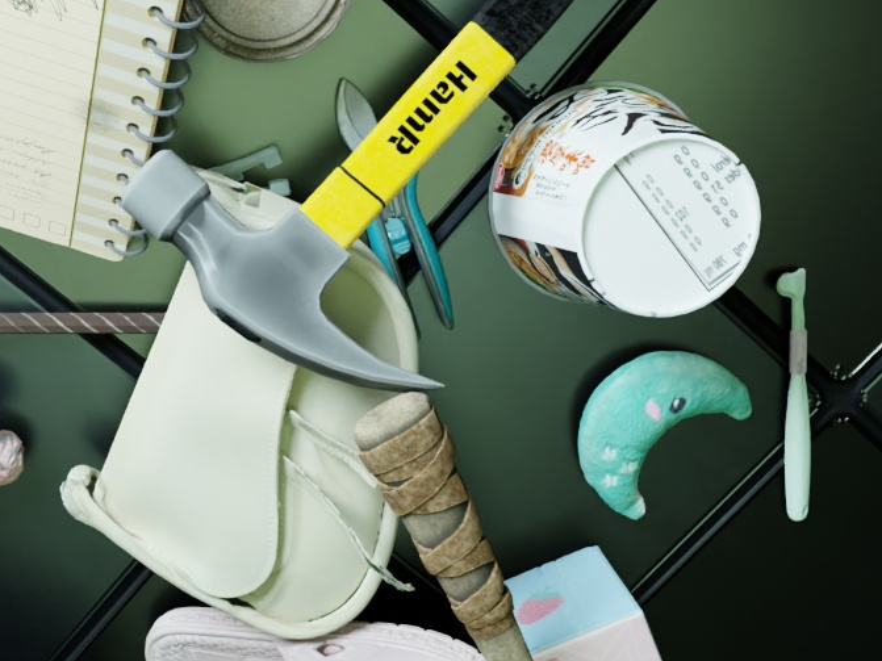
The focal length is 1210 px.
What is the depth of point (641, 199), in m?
0.556
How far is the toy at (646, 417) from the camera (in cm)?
70.2
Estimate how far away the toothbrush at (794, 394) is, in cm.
70.5
